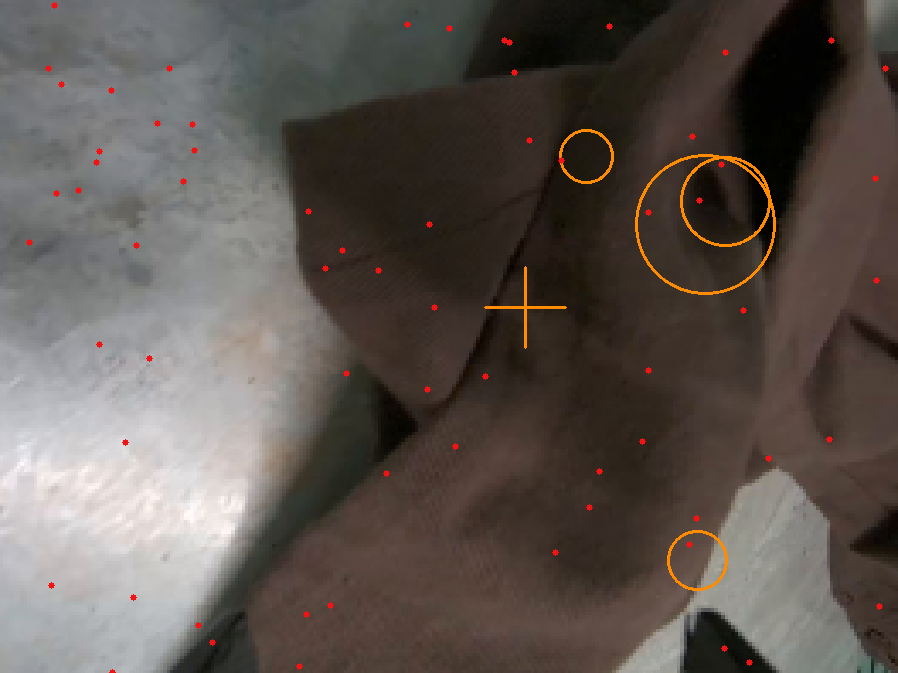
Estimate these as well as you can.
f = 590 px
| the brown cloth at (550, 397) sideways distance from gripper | right: 2 centimetres |
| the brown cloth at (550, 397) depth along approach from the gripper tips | 5 centimetres |
